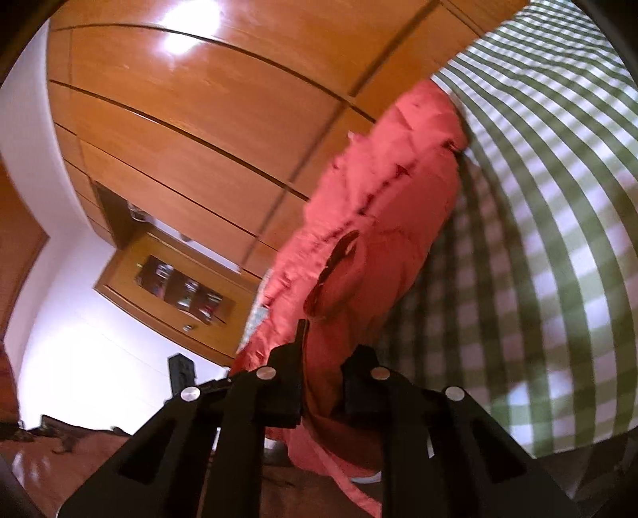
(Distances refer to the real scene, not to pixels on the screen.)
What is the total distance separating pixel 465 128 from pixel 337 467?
32.4cm

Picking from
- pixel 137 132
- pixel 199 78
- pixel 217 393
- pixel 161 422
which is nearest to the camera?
pixel 161 422

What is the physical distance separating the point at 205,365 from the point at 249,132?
2229mm

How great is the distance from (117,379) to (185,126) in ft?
8.45

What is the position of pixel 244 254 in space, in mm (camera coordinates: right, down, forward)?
(-378, -76, 1260)

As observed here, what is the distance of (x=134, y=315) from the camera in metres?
2.08

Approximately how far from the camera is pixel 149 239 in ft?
7.97

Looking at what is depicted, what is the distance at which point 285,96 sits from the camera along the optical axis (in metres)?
0.56

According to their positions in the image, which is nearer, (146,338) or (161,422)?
(161,422)

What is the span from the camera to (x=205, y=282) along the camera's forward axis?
8.267ft

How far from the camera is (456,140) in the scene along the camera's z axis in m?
0.20

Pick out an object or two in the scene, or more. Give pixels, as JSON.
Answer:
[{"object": "jacket", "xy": [379, 207]}]

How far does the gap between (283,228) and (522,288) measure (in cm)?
97.4

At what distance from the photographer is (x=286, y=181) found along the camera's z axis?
81.3 cm

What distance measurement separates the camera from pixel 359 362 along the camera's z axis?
0.09 m

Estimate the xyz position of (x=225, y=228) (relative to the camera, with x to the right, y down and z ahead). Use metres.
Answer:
(-0.440, -0.194, 1.123)

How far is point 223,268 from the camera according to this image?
2596mm
